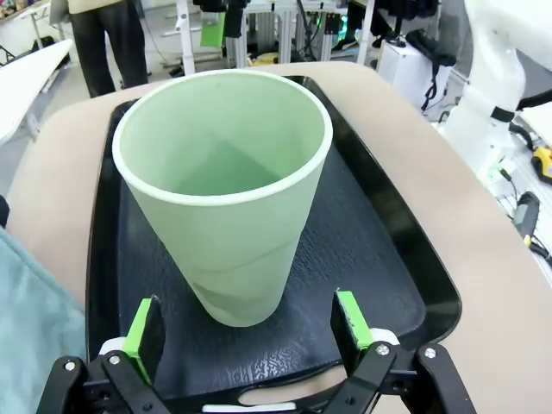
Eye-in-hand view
Depth of point (28, 389) from the viewer? Answer: 17.7 cm
Point (399, 259) and point (353, 84): which is further from the camera? Answer: point (353, 84)
In terms of depth, which comes first from the camera: point (329, 47) or point (499, 18)? Answer: point (499, 18)
What's the 3D distance point (14, 315) to point (353, 84)? Answer: 56.5 cm
Which object, point (14, 315) or point (9, 234), has more distance to the camera? Answer: point (9, 234)
